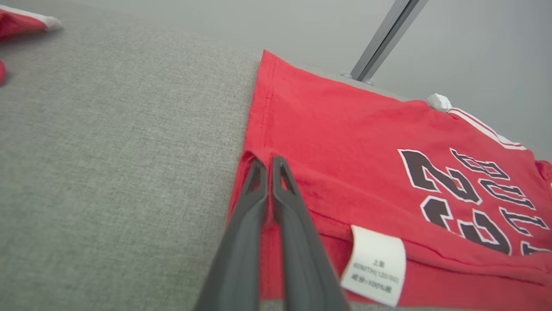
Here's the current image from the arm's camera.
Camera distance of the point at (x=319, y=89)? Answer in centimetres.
22.9cm
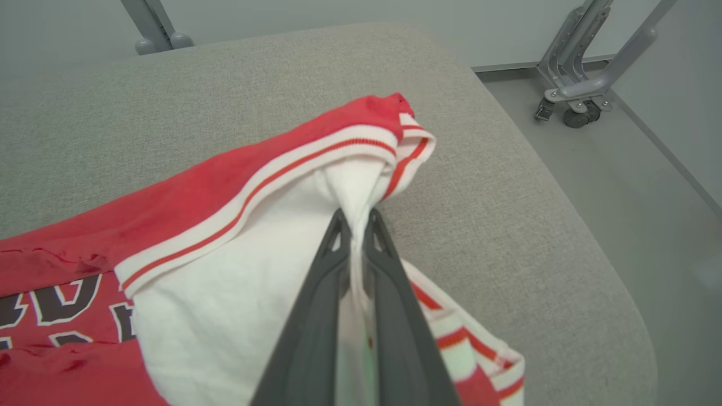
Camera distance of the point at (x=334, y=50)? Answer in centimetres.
31.2cm
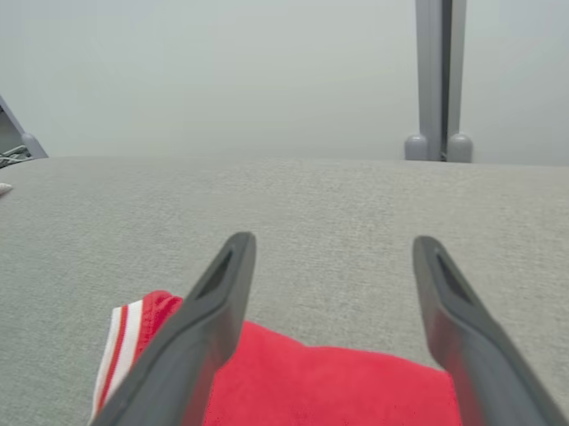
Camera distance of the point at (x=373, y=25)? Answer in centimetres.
57.9cm
